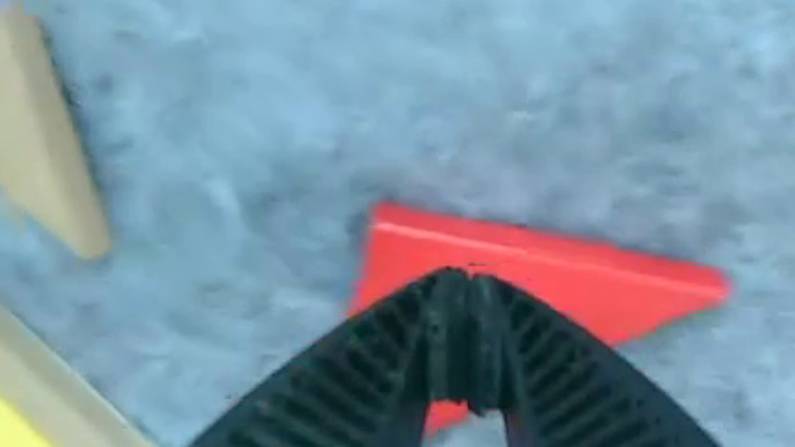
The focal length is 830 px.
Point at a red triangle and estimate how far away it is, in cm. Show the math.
Pixel: (553, 268)
Edges: (365, 257), (723, 300)
Apparent size = sqrt((723 - 365)^2 + (300 - 257)^2) = 361 px
Actual size ≈ 6.8 cm
Depth = focal length * actual size / apparent size = 830 * 6.8 / 361 = 15.6 cm
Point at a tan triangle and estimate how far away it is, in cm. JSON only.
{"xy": [26, 135], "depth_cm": 16.2}
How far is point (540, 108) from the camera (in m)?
0.156
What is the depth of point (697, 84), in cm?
15.2
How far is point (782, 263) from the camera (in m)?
0.160
